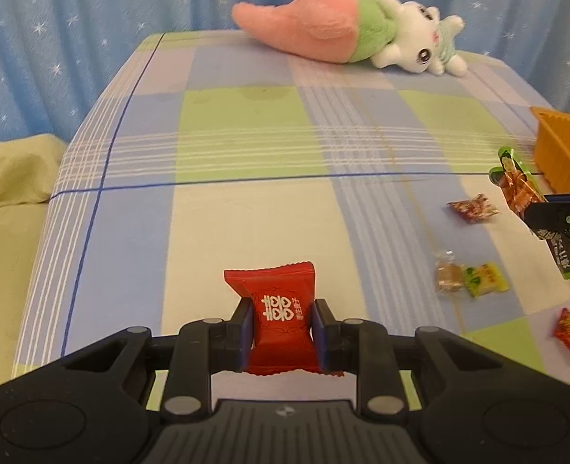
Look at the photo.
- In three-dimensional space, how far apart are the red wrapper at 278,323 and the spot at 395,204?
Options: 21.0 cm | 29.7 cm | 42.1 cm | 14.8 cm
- 21.0 cm
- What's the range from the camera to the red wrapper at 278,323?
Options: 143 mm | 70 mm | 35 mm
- 143 mm
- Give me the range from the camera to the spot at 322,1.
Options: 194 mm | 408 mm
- 408 mm
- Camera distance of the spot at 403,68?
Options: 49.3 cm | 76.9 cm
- 49.3 cm
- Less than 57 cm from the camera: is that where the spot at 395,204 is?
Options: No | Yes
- Yes
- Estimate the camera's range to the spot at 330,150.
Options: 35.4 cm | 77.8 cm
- 35.4 cm
